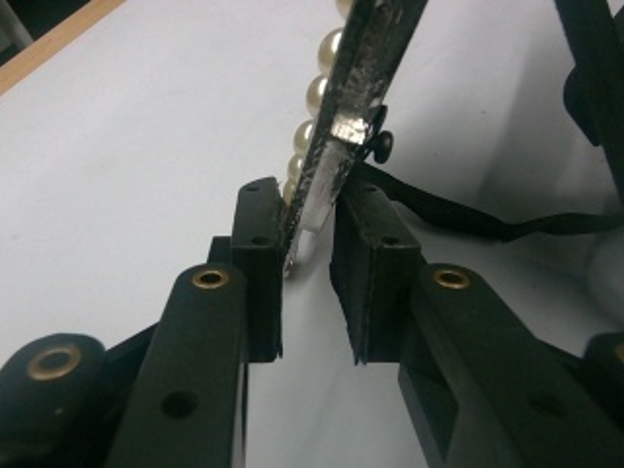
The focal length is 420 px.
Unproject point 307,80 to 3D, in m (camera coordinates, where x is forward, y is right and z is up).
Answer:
(0.235, -0.003, 0.085)

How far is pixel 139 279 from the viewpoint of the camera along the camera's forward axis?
16.5 centimetres

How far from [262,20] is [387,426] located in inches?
10.76

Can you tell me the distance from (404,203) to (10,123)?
10.14 inches

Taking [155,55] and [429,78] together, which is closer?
[429,78]

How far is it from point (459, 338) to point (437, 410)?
0.018m

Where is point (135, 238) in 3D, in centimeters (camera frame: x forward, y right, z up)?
(17.9, -7.7, -0.2)

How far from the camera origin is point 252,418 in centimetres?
12.7

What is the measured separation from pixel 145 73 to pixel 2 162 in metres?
0.104

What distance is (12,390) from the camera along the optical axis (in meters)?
0.053

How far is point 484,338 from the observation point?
0.208ft

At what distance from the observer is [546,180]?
0.547 ft

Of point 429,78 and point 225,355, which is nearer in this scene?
point 225,355

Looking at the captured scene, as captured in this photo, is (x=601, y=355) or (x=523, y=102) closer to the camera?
(x=601, y=355)

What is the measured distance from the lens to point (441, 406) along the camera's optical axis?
2.91 inches

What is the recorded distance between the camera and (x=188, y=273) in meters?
0.076

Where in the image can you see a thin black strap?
[492,223]

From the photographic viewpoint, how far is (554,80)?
0.664 ft
